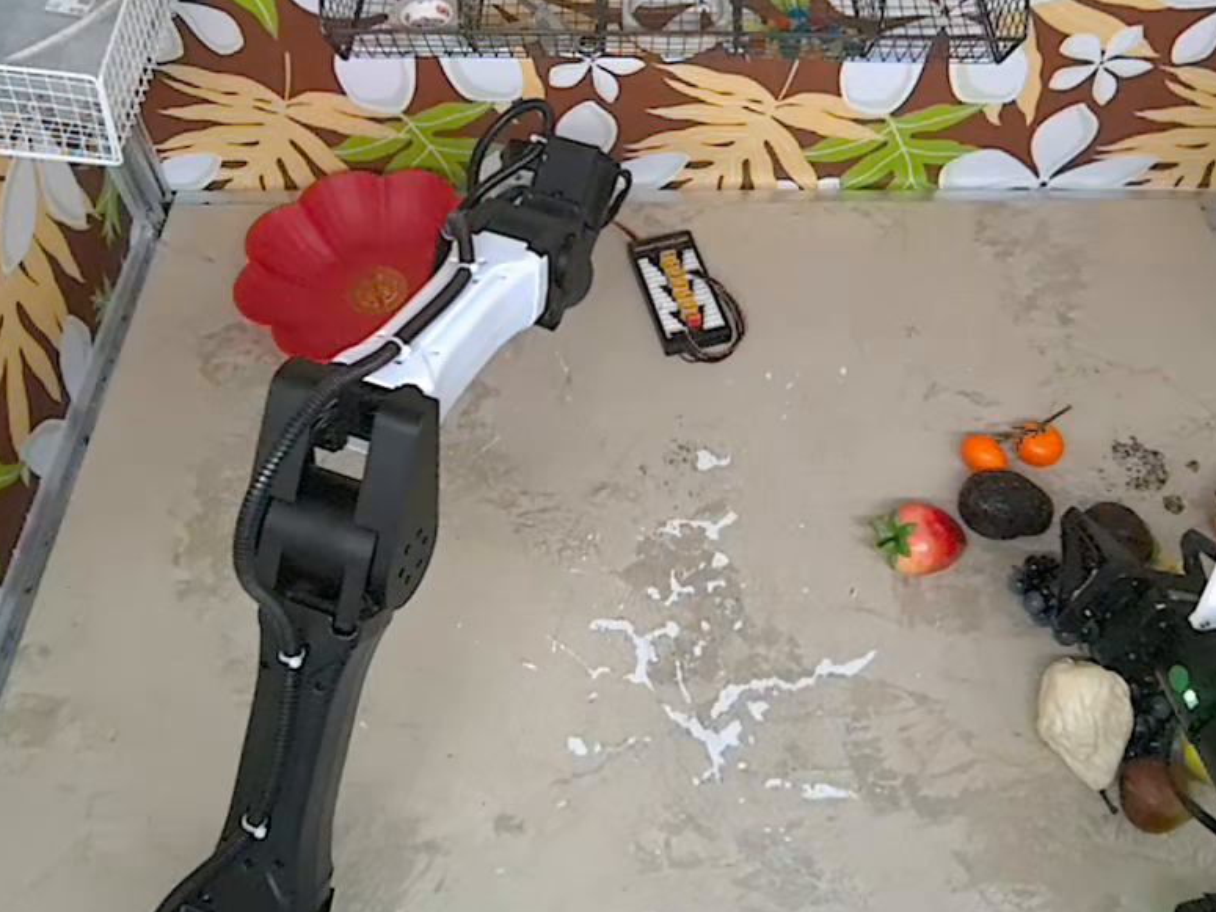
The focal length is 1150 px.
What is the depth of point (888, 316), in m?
1.136
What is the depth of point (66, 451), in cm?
107.6
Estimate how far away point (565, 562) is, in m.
0.963
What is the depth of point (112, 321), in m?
1.179
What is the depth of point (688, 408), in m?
1.061
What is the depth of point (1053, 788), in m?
0.853
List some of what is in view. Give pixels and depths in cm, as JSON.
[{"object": "dark avocado", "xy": [1001, 504], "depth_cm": 94.3}, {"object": "red apple with leaf", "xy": [917, 539], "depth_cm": 93.0}, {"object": "dark purple mangosteen", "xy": [1122, 528], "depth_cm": 93.4}, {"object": "brown round fruit", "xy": [1154, 801], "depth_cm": 80.4}, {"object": "orange tangerines on twig", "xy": [1039, 443], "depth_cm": 101.1}]
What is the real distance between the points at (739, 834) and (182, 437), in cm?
59.8
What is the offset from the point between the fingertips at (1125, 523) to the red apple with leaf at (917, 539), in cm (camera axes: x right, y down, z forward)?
-10.7, 4.0, 14.8
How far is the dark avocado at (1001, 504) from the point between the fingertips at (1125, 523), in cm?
16.5
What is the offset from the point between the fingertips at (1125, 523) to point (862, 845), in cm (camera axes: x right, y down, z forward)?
-17.0, 24.2, 5.0
